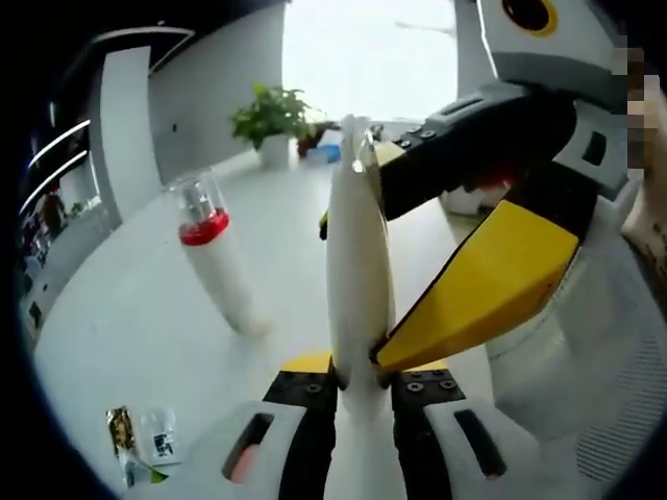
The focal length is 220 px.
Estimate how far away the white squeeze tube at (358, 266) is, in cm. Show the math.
Actual size ~ 2.0 cm
Edges: (327, 269), (388, 264)
Size in pixels = sqrt((388 - 327)**2 + (269 - 264)**2) = 61 px
Depth = focal length * actual size / size in pixels = 220 * 2.0 / 61 = 7.2 cm
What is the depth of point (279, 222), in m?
0.398
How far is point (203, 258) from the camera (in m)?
0.134
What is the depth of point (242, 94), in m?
1.623
